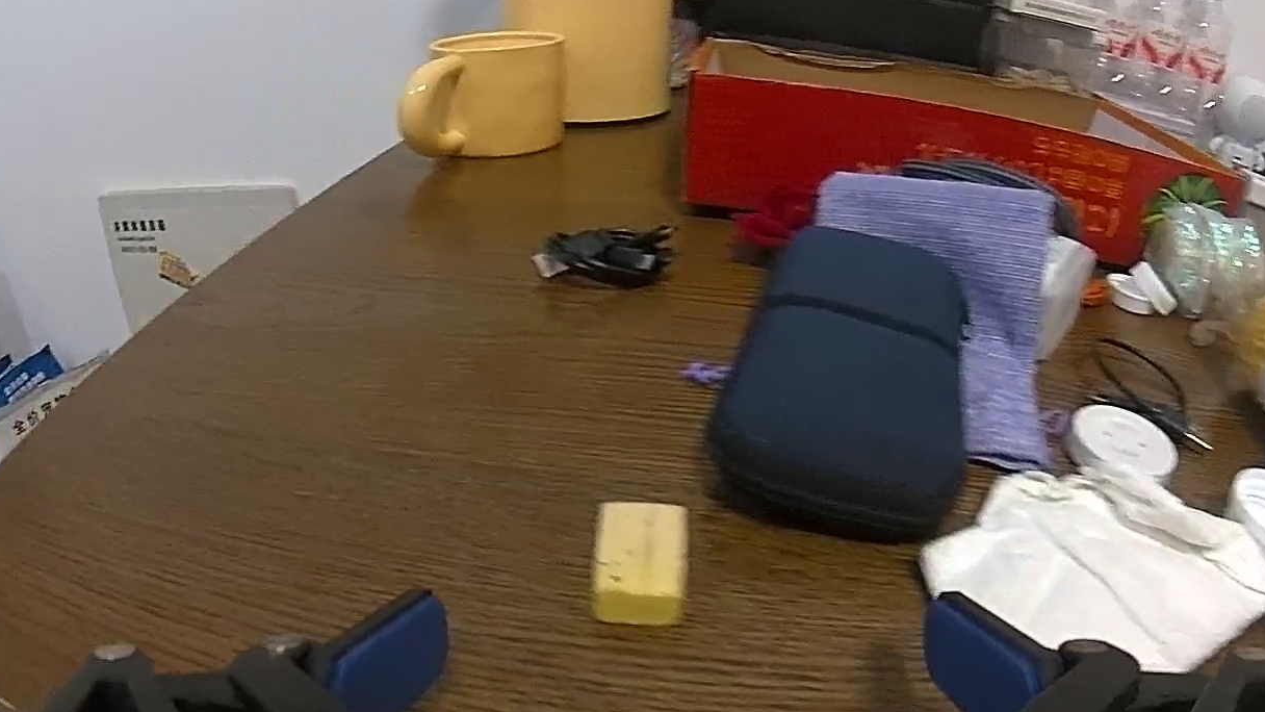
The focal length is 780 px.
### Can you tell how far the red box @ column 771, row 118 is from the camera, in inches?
about 14.8 in

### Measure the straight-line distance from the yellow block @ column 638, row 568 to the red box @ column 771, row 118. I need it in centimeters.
about 27.7 cm

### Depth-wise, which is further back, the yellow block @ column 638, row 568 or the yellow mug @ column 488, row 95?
the yellow mug

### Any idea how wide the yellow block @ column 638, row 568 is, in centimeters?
about 2.2 cm

